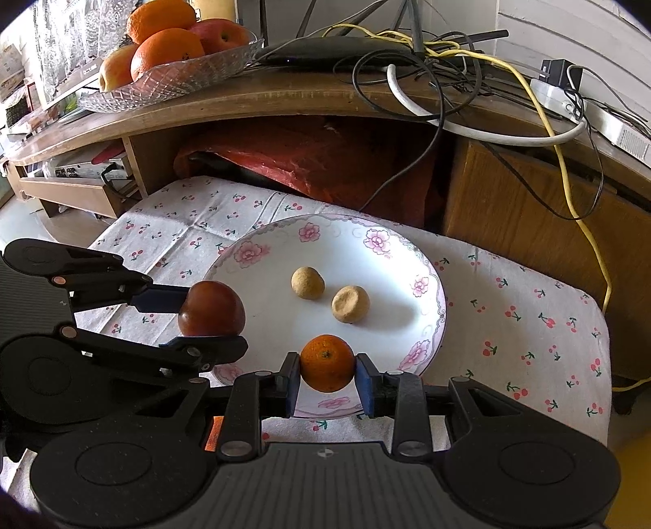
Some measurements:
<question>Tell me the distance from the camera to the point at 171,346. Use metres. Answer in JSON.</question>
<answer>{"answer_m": 0.13}</answer>
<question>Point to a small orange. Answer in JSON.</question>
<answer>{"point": [328, 362]}</answer>
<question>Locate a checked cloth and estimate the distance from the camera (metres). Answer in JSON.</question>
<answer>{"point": null, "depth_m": null}</answer>
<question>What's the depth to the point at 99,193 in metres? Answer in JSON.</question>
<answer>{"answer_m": 0.32}</answer>
